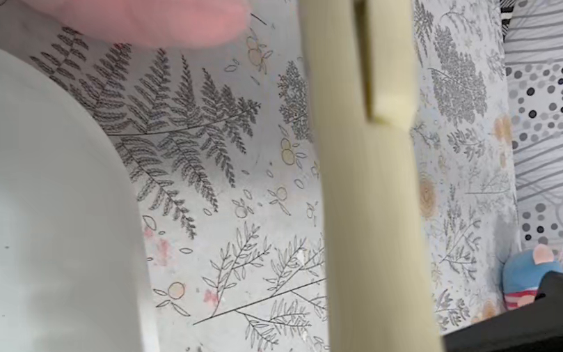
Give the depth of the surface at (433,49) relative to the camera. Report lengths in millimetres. 505
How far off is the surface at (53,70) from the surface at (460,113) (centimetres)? 44
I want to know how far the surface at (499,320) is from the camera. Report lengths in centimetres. 11
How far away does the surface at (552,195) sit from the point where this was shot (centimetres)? 65
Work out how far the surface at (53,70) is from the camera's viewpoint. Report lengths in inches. 9
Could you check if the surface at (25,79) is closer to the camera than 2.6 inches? No
